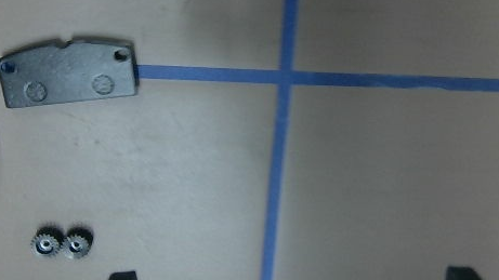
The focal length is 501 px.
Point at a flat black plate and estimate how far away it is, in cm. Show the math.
Position in the image: (67, 72)
Edges: (64, 40), (71, 101)
Apparent size = sqrt((71 - 64)**2 + (101 - 40)**2) = 61 px
Real size ~ 4.7 cm
Distance from the camera = focal length * real size / apparent size = 501 * 4.7 / 61 = 38.6 cm
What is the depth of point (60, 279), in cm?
43.0
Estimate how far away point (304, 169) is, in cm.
41.6
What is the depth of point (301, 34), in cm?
38.7
